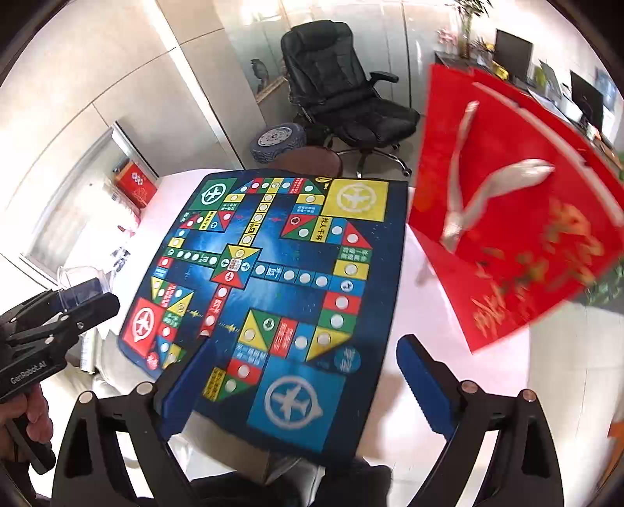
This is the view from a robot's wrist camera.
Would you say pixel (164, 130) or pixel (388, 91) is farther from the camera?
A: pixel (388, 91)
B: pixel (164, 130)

A

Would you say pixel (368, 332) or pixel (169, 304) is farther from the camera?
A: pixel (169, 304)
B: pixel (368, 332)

A

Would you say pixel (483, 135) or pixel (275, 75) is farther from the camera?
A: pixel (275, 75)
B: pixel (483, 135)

A

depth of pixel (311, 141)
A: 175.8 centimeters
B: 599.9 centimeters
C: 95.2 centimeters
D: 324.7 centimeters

A

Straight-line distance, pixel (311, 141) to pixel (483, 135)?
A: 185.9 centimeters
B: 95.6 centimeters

A

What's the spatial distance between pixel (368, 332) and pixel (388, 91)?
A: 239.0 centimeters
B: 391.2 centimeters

A

